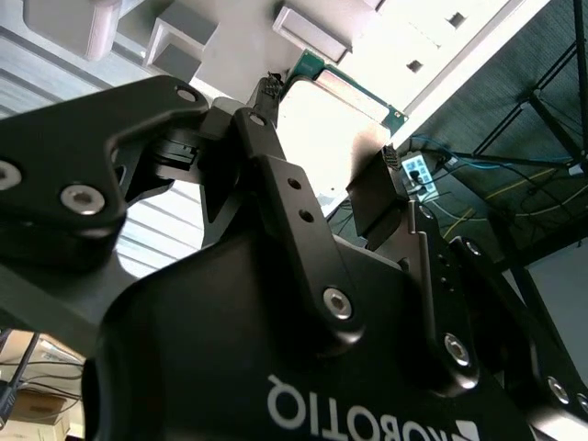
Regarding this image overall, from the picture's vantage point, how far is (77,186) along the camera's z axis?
0.066m

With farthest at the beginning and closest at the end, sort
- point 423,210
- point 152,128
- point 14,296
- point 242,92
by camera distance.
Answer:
point 242,92 > point 423,210 > point 152,128 > point 14,296

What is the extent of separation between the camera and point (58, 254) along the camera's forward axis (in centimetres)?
6.3

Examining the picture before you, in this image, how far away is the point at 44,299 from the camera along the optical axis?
62 mm

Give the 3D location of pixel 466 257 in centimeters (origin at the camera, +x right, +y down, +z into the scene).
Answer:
(5.8, 1.3, 12.1)

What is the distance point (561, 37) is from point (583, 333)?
844 millimetres

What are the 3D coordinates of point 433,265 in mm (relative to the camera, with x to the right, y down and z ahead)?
(39, 13, 100)

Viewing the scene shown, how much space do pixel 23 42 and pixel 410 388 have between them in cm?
36.9

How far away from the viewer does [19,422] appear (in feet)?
4.049

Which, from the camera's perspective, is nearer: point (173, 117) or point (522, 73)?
point (173, 117)

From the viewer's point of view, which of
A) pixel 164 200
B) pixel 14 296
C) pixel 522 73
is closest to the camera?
pixel 14 296

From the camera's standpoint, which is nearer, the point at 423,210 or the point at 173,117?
the point at 173,117

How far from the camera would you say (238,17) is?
10.23 inches

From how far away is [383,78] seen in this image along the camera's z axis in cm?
29.2

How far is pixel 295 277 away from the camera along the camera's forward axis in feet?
0.243

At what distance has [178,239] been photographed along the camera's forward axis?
0.454 m

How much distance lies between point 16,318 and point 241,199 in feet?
0.192

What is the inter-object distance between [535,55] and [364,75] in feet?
3.516

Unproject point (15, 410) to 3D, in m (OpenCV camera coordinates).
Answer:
(-0.950, 0.656, 1.237)

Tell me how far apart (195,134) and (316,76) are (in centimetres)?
6.4

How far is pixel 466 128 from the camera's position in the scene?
4.059 ft

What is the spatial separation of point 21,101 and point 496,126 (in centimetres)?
131.2

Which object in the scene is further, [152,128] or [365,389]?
[152,128]
